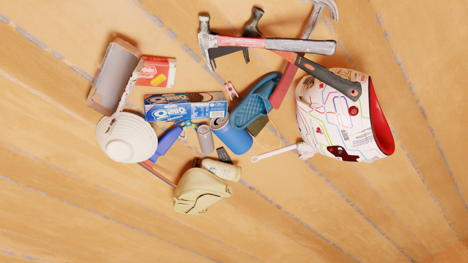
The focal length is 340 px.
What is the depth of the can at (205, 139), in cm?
103.7
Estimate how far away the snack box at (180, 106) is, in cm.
93.2
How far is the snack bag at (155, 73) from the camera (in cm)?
85.5
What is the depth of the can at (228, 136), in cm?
103.0
